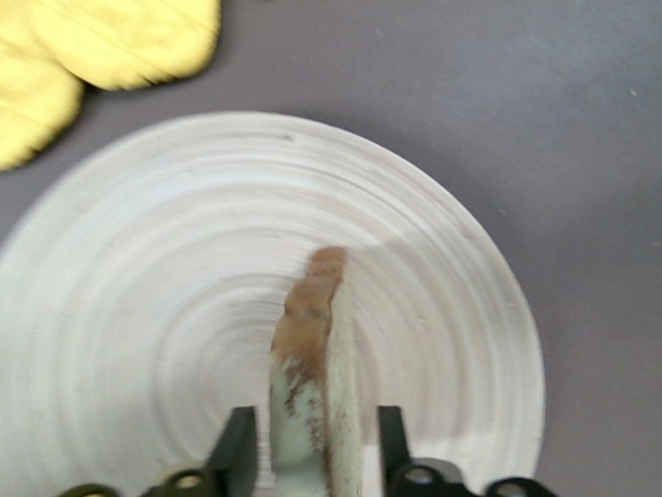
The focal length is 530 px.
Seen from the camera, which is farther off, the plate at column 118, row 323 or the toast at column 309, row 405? the plate
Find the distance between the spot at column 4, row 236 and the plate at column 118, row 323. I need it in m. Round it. approx. 0.10 m
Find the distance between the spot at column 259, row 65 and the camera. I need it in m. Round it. approx. 0.30 m
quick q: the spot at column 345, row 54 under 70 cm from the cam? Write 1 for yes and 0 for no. 1
